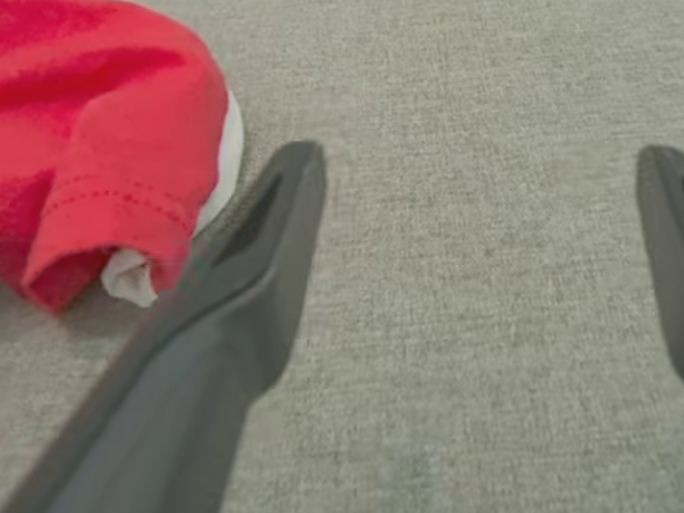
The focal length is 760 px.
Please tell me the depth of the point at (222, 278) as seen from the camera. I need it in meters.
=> 0.086 meters
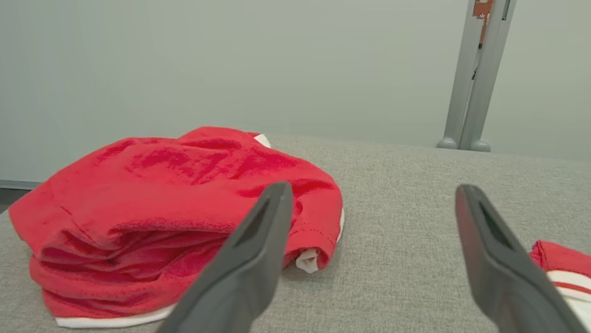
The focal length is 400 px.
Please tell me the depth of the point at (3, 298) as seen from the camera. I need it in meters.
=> 0.265 meters
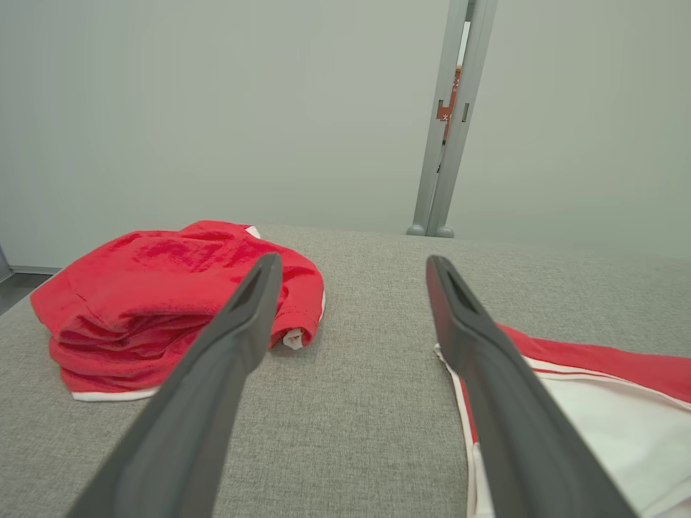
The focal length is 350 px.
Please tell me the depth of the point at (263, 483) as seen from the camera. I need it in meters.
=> 0.187 meters
